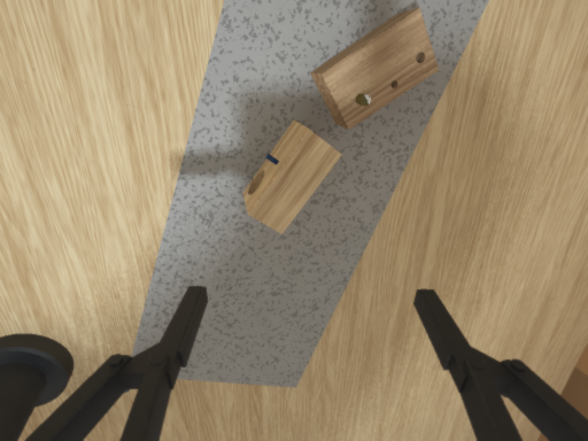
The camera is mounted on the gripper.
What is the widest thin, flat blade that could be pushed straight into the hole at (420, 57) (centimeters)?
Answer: 0.9
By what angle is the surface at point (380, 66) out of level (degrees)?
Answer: 0
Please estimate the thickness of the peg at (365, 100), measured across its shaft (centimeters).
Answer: 0.9
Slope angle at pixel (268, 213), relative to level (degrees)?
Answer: 0
